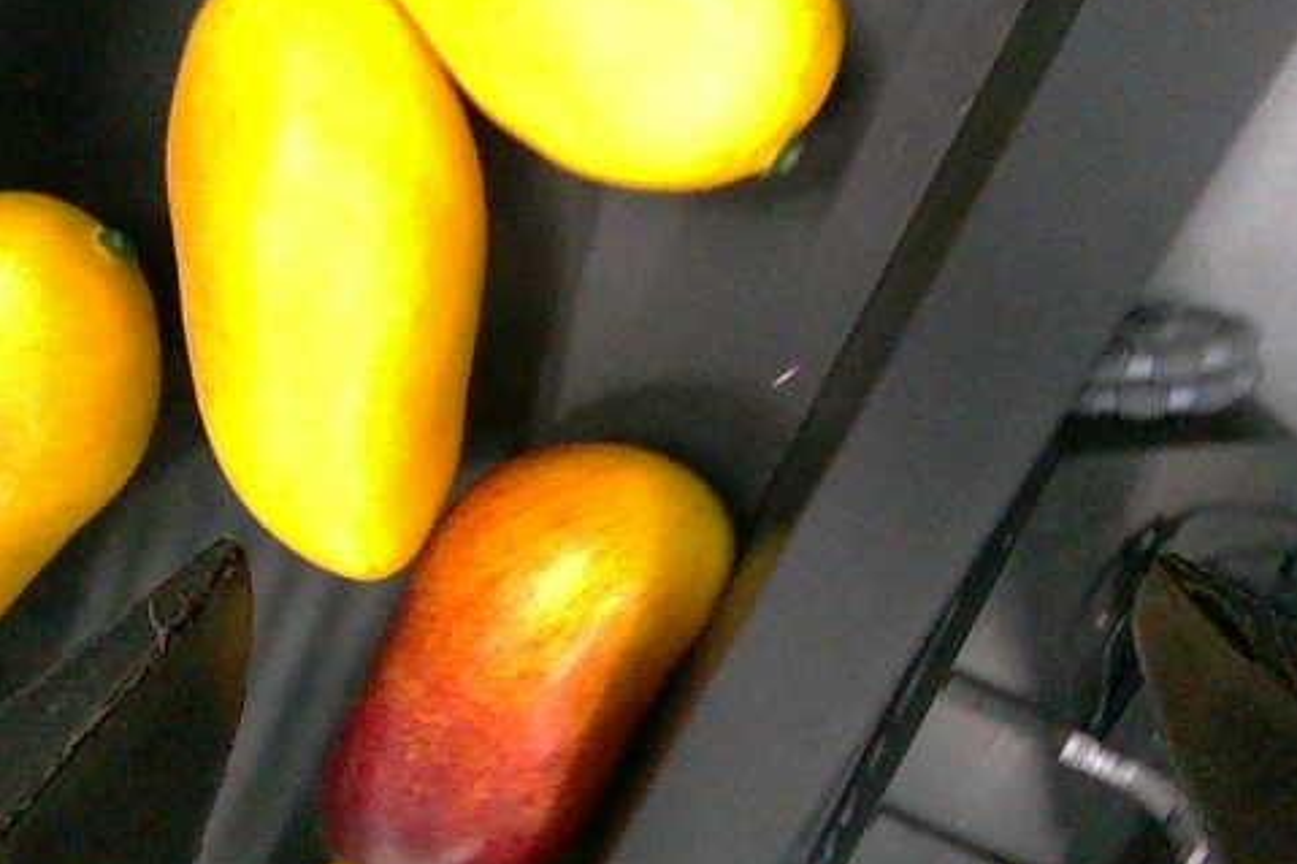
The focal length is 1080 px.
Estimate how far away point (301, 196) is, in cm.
19.1
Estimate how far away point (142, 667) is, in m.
0.079
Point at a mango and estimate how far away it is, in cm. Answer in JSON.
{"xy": [328, 253], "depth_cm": 19.3}
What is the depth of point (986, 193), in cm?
15.9
